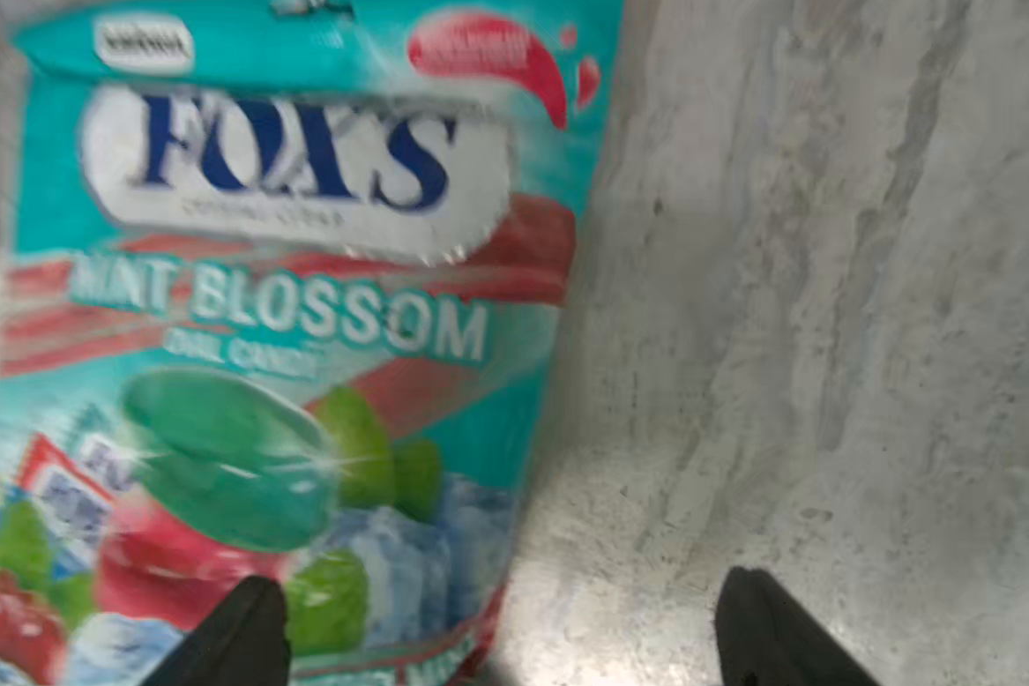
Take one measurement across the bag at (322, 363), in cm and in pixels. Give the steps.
Physical span ≈ 12.8 cm
Edge pixels: (4, 318), (540, 395)
Span in pixels = √((540 - 4)² + (395 - 318)²) = 542 px
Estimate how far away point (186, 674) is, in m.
0.07
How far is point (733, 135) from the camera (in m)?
0.13
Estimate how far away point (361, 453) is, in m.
0.12
